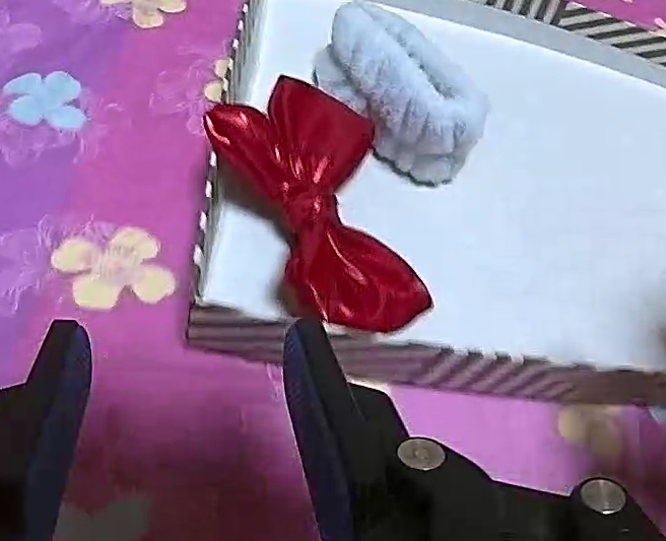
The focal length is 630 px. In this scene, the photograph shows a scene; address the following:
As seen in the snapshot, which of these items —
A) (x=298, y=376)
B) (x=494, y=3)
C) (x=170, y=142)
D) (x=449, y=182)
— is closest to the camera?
(x=298, y=376)

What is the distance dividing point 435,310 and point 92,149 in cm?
15.4

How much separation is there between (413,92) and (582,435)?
0.502 ft

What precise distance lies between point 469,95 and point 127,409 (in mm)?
175

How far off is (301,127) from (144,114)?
7.3 centimetres

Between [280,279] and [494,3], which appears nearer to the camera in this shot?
[280,279]

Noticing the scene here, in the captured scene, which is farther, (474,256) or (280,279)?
(474,256)

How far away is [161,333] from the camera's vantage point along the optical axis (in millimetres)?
212

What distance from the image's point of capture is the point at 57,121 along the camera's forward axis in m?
0.24

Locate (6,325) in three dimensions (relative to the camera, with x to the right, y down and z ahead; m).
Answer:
(-0.112, 0.022, 0.197)

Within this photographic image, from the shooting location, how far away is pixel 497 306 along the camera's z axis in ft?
0.83

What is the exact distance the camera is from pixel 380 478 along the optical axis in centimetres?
8.4

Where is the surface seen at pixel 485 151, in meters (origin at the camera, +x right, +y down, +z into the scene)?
(0.076, -0.055, 0.295)

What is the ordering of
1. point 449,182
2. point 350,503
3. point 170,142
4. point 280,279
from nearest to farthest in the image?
point 350,503 → point 280,279 → point 170,142 → point 449,182

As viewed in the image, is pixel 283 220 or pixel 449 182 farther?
pixel 449 182

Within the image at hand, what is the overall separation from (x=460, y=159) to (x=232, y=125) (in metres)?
0.10

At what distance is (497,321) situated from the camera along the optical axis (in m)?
0.25

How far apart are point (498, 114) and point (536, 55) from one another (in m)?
0.07

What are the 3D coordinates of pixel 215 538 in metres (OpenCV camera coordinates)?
(-0.033, 0.086, 0.183)

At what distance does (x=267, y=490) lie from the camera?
0.20 metres

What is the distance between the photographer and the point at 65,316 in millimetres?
205

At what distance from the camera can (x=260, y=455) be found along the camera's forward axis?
7.91 inches

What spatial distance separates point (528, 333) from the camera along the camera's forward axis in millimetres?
250
